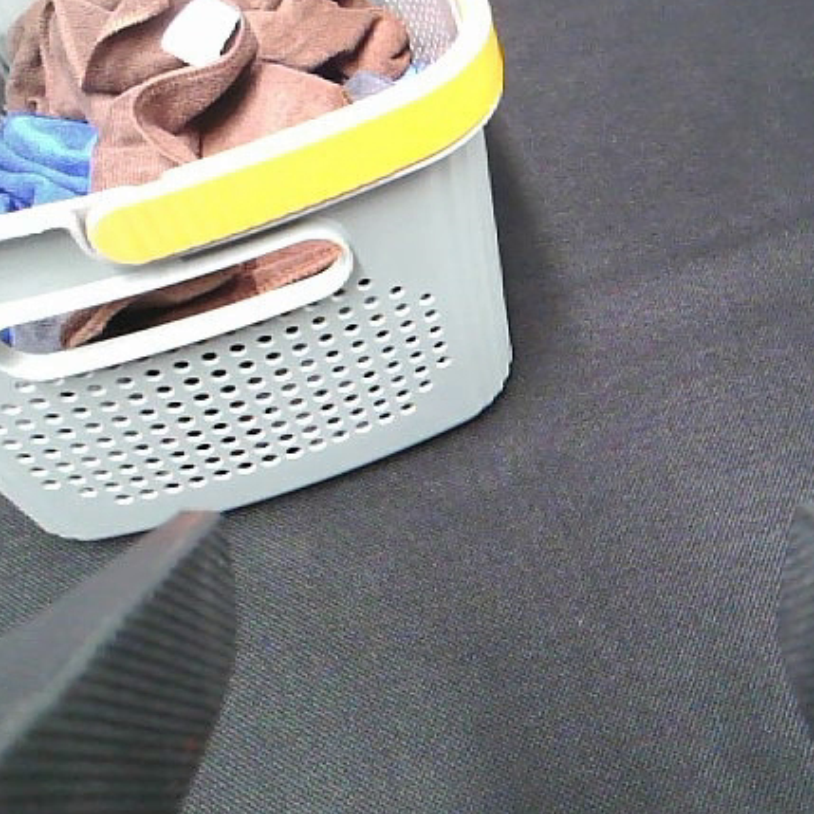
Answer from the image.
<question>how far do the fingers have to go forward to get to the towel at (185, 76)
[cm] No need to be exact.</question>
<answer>about 35 cm</answer>
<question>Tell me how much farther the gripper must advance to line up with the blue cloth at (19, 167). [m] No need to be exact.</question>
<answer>about 0.37 m</answer>
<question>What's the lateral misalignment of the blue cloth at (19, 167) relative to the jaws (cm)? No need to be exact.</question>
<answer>24 cm to the left</answer>
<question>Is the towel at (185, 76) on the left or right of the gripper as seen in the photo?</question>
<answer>left</answer>
